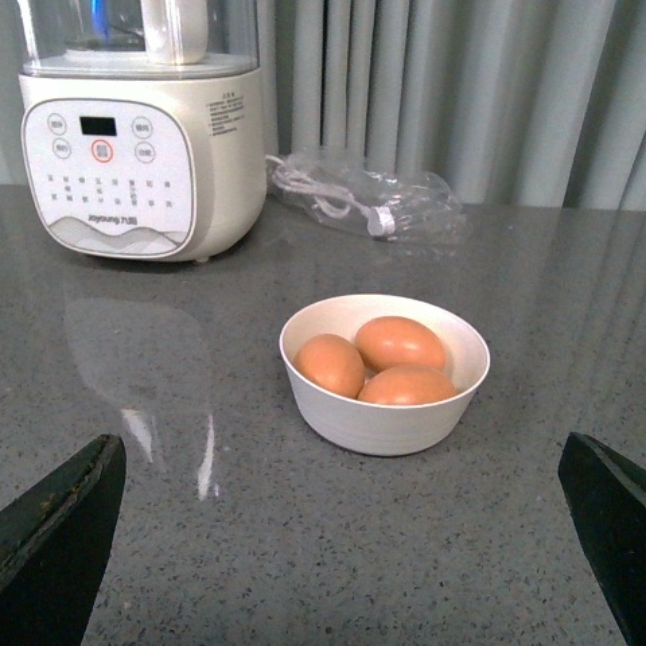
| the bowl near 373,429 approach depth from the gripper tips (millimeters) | 136 |
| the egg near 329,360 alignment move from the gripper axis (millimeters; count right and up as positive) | (14, -97) |
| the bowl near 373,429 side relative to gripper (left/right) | right |
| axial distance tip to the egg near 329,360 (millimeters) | 178 |
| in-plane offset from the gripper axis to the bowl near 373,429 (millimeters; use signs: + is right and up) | (35, -112) |
